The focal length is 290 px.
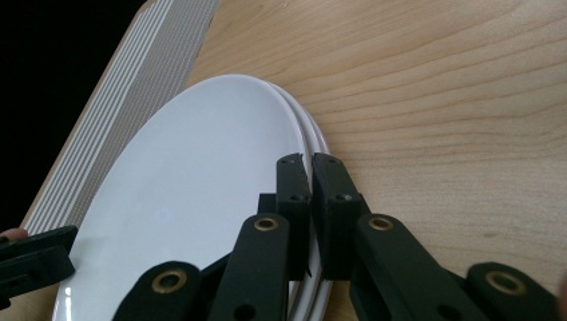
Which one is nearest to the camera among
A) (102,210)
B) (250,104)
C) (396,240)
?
(396,240)

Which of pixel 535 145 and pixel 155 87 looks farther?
pixel 155 87

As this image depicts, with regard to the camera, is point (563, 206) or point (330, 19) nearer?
point (563, 206)

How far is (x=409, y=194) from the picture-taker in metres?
0.117

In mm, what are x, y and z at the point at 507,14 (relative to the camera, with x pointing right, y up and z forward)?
(98, 64, 126)

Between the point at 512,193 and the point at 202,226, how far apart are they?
0.150 metres

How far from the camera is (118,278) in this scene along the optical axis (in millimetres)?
193

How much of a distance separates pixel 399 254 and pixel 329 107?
0.116m

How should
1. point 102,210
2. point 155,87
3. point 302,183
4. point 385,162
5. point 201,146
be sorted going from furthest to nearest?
point 155,87, point 102,210, point 201,146, point 385,162, point 302,183

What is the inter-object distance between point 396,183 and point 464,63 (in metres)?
0.062

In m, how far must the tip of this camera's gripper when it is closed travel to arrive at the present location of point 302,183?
0.029

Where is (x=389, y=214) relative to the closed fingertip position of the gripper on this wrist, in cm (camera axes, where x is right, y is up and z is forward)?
(3.5, -1.6, 0.6)

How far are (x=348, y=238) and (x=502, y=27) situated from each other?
0.120m

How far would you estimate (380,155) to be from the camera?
0.436 feet

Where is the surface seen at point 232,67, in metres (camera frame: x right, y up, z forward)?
(-0.044, 0.081, 0.253)

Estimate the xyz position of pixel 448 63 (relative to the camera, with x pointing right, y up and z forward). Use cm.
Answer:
(7.6, 4.4, 13.2)

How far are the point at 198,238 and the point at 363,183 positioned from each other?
102 mm

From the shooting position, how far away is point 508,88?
0.112m

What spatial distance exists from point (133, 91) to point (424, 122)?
14.84 inches

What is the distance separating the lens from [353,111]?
6.01 inches

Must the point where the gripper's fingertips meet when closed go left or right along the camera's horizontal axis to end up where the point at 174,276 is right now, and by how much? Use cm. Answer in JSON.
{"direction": "left", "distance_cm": 3.0}

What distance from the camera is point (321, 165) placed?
9.4 centimetres

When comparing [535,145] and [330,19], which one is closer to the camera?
[535,145]

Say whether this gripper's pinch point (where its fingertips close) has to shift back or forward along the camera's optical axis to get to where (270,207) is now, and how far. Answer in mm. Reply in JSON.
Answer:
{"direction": "back", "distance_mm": 28}

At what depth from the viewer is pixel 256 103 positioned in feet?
0.540

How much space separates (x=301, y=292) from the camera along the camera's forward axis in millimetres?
80

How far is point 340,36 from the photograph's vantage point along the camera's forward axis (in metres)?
0.185
